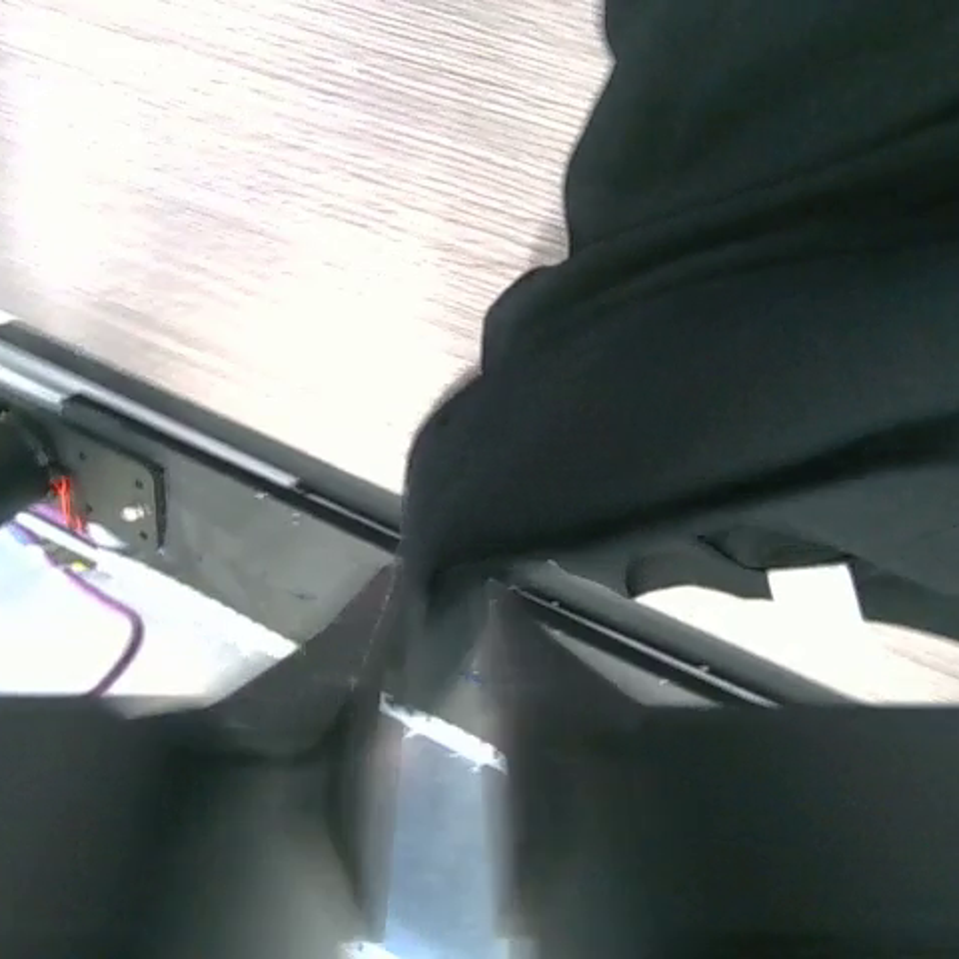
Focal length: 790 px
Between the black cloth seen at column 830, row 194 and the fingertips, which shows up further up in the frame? the black cloth seen at column 830, row 194
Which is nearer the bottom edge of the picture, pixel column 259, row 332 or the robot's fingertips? the robot's fingertips
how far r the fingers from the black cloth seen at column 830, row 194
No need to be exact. 16 centimetres
